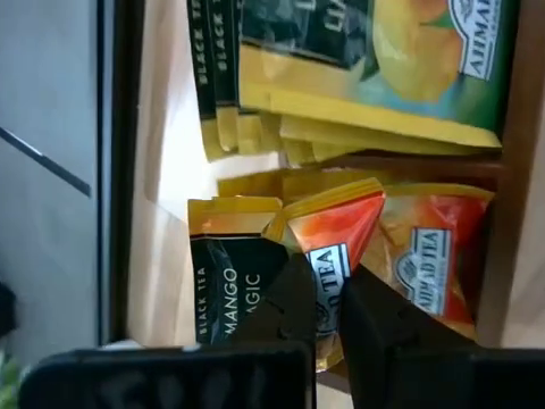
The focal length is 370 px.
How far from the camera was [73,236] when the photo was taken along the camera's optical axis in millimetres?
2152

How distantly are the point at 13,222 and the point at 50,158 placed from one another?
2.661 ft

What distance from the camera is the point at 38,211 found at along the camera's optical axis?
2266mm

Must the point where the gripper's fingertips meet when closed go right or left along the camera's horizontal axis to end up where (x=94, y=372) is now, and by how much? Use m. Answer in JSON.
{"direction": "left", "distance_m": 0.034}

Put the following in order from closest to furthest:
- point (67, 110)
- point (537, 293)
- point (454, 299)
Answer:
point (454, 299)
point (537, 293)
point (67, 110)

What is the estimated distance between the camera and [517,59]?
0.305ft

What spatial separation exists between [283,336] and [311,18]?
0.067m

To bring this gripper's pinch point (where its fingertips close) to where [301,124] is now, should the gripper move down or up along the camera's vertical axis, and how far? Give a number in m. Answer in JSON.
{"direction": "up", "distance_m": 0.039}

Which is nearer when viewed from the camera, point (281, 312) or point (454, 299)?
point (281, 312)

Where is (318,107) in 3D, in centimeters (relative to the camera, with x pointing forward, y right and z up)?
(8.4, 1.1, 2.2)

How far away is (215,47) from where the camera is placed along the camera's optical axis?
96 millimetres

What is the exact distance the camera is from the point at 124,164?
0.258 m

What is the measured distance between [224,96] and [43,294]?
120.62 inches

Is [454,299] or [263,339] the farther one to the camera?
[454,299]

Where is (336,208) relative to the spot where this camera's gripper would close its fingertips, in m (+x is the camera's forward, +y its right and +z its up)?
(-0.012, 0.000, 0.019)

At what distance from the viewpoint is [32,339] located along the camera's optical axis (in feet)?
9.988

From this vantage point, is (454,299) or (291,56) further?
(454,299)

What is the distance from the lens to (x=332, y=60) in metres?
0.083

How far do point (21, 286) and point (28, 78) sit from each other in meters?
1.674

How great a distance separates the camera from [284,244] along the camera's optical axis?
10.8 cm

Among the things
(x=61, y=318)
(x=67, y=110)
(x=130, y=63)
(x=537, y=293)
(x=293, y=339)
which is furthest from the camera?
(x=61, y=318)

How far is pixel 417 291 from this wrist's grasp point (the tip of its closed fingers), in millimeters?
34

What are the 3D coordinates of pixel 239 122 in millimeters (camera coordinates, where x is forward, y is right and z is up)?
(97, -9, 21)

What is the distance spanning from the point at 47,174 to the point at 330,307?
233.6cm

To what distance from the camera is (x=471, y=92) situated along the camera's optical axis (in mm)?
92

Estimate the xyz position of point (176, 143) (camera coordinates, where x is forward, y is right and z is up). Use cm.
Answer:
(23.0, -5.8, 3.7)

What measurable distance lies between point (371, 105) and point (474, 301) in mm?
77
